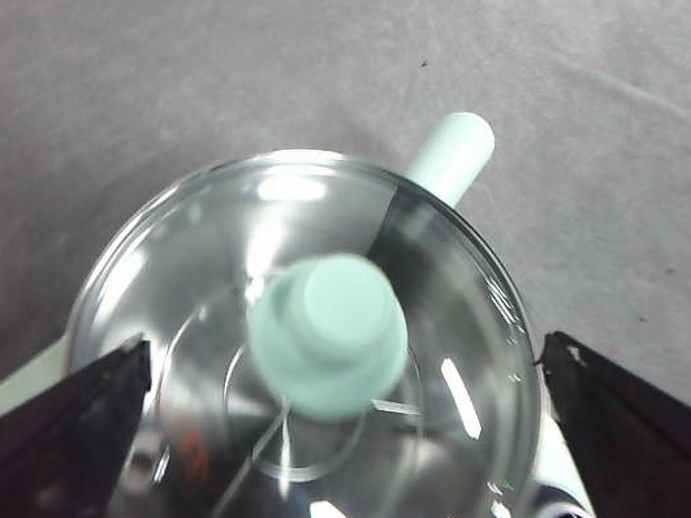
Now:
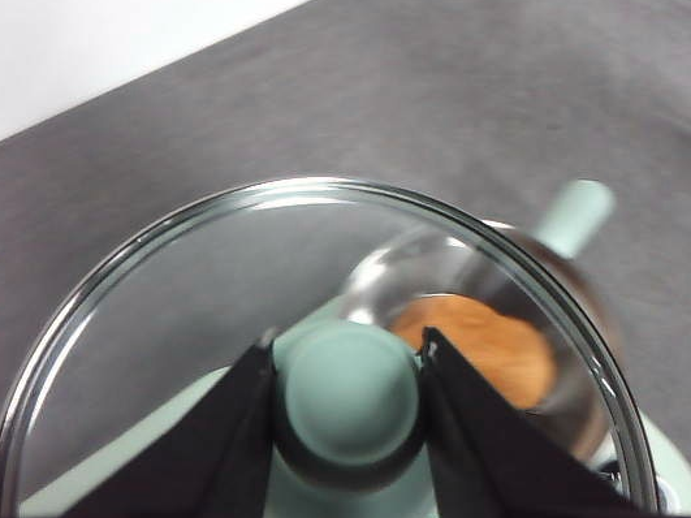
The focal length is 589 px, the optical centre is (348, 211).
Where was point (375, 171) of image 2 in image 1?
[200, 119]
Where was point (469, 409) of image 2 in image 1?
on the gripper
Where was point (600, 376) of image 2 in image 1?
moved
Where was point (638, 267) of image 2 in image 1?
[527, 226]
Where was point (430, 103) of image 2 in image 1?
[272, 33]
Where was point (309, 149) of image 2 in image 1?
[104, 91]
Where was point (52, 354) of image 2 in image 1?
moved
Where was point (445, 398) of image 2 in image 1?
on the gripper
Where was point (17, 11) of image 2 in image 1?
out of view
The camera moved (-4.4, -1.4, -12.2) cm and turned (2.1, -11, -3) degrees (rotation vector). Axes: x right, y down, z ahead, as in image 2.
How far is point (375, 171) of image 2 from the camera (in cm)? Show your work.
Same point in image 1: (200, 119)
Lens distortion: small
Without the rotation = (200, 119) rotated by (-2.1, 11, 3) degrees = (321, 139)
Shift in x = 321 - 375 = -54 px
Pixels from centre = 321 - 348 = -27 px
Depth = (focal length × move right - pixels from centre × move ahead) / shift = (589 × (-4.4) - (-27) × (-12.2)) / (-54) = (-2591.6 - 329.4) / (-54) = -2921 / (-54) = 54.1 cm
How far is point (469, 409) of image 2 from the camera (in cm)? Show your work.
Same point in image 1: it moves with the camera, so can't triangulate
Depth by eye ≈ 8.9 cm
